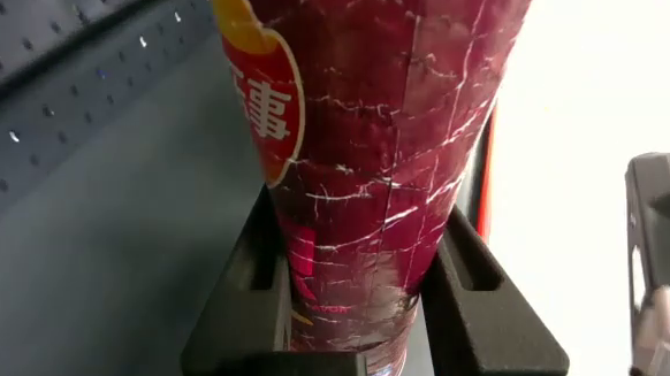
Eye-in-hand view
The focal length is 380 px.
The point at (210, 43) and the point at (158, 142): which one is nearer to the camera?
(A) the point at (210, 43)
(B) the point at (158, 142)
B
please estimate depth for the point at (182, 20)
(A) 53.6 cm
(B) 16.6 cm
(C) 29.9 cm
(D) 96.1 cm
C
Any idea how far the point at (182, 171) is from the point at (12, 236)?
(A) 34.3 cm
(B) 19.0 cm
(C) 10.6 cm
C
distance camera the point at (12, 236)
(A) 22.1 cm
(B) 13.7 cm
A
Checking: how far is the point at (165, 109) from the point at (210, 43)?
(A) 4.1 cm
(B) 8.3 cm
B
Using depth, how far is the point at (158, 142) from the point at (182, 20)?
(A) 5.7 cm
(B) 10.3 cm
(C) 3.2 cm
B
